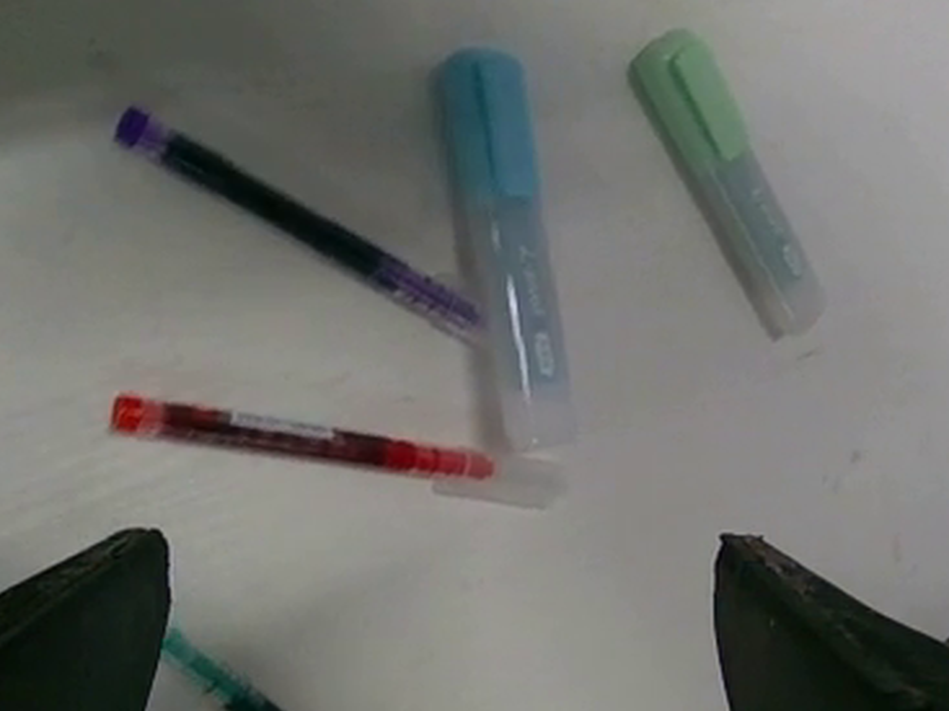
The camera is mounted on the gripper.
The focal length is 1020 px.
If the end effector travels 30 cm straight along where it's pointed, does it stop short of the green highlighter at (678, 81)? True or false? Answer: false
How far do I need to slide sideways to line up with the green highlighter at (678, 81)? Answer: right by 7.1 cm
